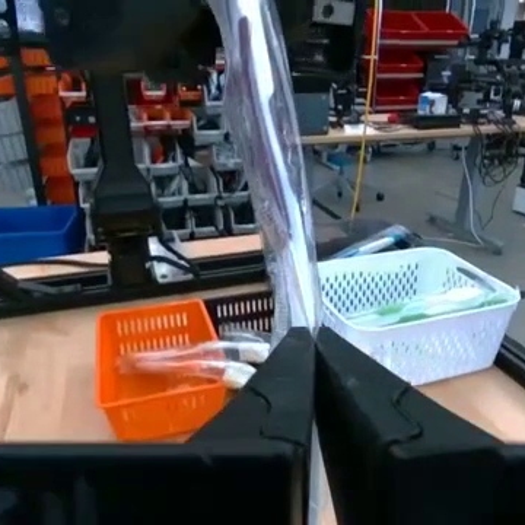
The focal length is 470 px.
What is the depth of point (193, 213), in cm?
228.3
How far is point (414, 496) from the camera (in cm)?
5.0
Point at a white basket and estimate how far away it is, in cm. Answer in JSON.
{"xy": [442, 347], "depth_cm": 45.3}
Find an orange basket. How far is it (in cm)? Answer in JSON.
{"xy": [161, 406], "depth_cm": 38.7}
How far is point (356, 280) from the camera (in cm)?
56.0
